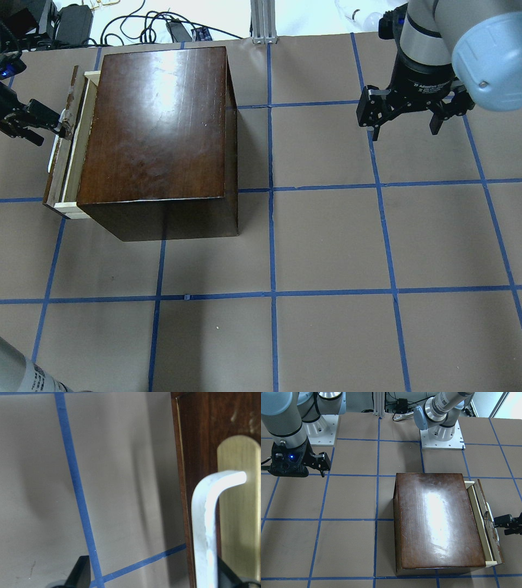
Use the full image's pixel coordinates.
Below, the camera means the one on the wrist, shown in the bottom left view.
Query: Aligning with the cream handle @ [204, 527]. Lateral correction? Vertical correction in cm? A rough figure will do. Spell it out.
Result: Four centimetres to the right and four centimetres up
